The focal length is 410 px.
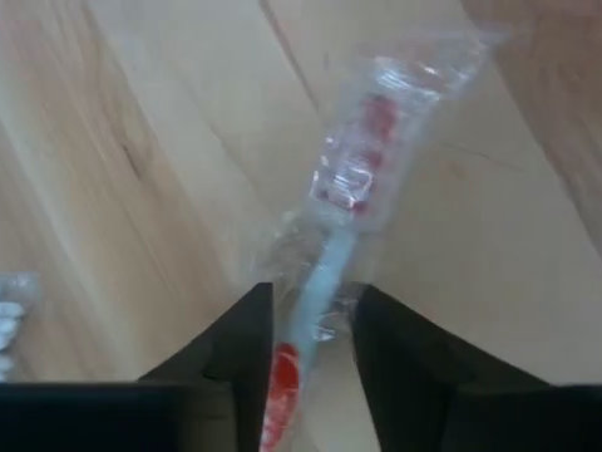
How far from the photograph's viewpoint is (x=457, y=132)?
4.06 inches

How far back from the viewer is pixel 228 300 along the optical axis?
0.114m

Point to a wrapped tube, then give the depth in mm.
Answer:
[344, 226], 108 mm

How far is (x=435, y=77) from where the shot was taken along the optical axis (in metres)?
0.103

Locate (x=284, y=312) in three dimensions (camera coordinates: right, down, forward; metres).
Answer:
(-0.005, 0.023, 0.110)

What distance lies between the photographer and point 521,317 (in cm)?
10.3

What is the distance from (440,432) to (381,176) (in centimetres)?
6.2

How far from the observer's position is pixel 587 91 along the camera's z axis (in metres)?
0.098

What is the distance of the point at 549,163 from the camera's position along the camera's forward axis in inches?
3.95

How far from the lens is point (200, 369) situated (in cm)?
6.0

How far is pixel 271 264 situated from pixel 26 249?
7.9 cm

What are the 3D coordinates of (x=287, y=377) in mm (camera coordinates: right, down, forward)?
(-4, 41, 109)

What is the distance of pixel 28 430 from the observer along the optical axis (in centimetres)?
3.3

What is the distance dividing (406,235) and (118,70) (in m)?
0.094
